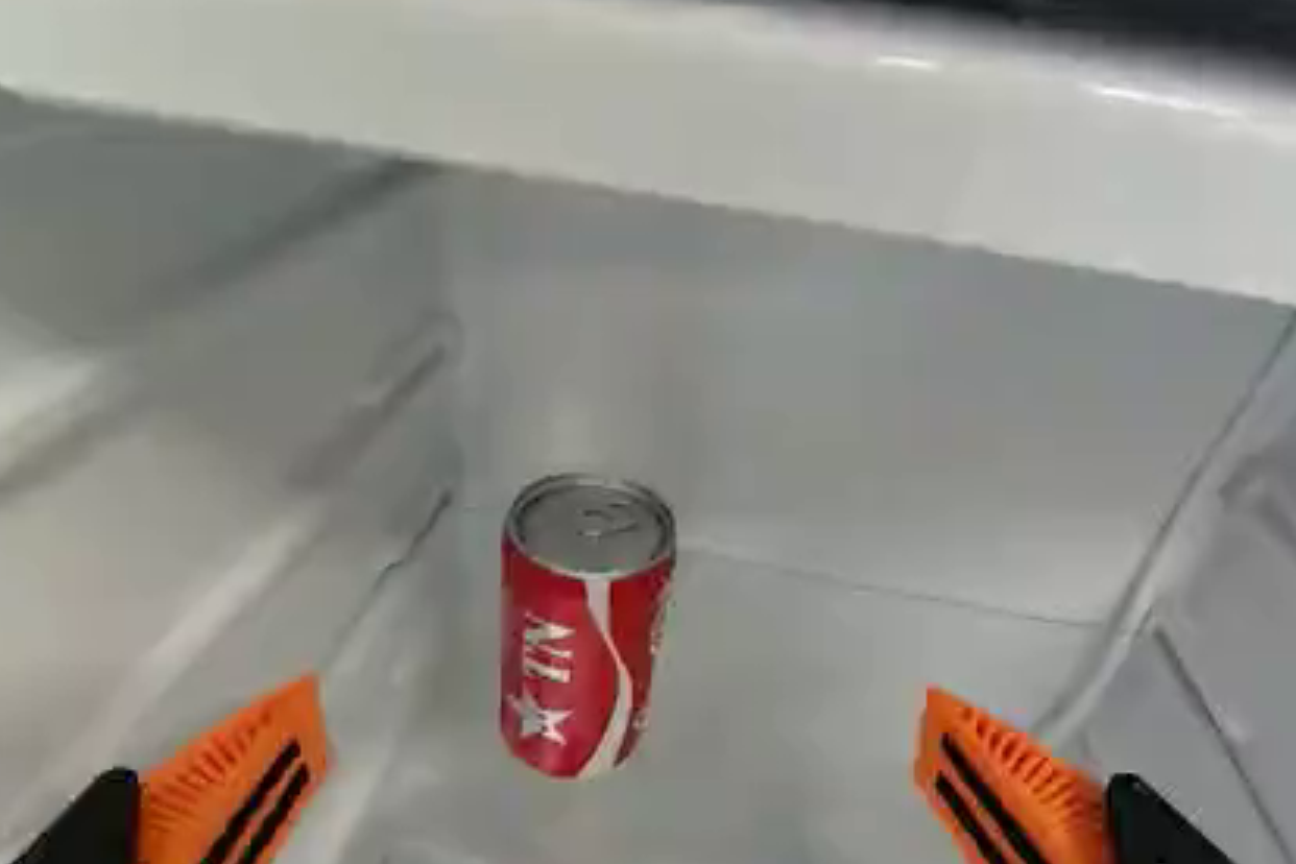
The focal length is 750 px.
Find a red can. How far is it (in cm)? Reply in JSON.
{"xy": [586, 633], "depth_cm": 24.1}
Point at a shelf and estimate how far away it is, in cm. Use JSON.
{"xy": [821, 743], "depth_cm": 46.5}
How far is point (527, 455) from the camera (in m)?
0.41
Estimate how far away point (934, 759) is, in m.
0.18
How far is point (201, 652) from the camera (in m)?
0.22
